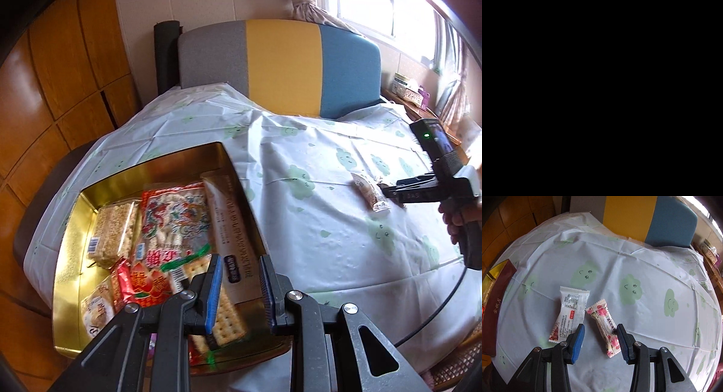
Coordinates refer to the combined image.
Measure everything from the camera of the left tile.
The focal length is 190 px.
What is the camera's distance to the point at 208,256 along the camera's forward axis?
17.6 cm

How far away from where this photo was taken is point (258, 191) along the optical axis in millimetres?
266

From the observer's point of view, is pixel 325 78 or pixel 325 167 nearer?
pixel 325 167

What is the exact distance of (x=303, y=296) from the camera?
0.245 feet

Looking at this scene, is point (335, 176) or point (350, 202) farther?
point (335, 176)

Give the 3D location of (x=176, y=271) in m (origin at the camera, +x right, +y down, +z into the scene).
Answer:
(-0.062, 0.059, 0.167)

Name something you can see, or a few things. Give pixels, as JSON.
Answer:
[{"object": "gold tin", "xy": [68, 241]}]

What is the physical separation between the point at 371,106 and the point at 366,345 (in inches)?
44.28

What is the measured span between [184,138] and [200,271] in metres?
0.316

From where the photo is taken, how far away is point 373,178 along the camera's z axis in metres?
0.269

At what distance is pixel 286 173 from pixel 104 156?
0.482 metres

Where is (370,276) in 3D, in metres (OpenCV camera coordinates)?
(0.156, 0.079, 0.171)

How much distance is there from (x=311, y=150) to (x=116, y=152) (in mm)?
479

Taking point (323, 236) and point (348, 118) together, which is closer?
point (323, 236)

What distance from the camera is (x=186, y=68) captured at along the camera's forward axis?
740mm

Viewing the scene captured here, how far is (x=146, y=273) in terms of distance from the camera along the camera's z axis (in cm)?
18.2

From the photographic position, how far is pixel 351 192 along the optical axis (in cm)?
25.3

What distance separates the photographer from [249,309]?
163 millimetres
